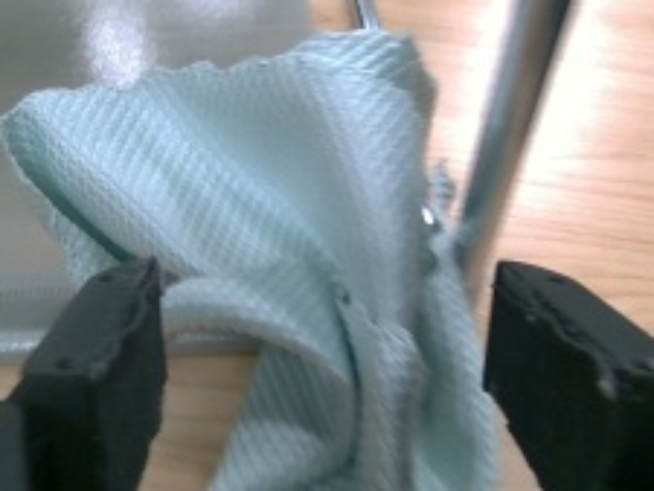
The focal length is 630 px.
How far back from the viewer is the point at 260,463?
0.437 ft

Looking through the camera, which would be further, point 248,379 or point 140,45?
point 140,45

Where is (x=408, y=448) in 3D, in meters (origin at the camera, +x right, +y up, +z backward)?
(0.015, -0.037, -0.114)

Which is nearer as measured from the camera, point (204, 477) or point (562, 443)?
point (562, 443)

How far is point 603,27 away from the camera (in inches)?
11.81

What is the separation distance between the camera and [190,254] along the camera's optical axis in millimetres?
122

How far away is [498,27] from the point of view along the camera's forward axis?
29.8 centimetres

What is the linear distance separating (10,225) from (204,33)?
0.134 m

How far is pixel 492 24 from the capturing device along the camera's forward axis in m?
0.300

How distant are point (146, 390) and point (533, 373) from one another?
51 millimetres

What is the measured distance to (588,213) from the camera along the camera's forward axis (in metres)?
0.220

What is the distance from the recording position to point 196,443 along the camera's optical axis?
0.159 m

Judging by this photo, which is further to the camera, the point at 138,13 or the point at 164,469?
the point at 138,13

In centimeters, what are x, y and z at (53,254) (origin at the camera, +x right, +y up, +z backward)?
(-9.0, -0.3, -20.0)

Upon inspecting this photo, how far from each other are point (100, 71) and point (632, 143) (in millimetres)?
216

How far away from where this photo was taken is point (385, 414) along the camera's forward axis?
10.9 centimetres

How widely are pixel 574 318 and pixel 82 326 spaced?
0.061 metres
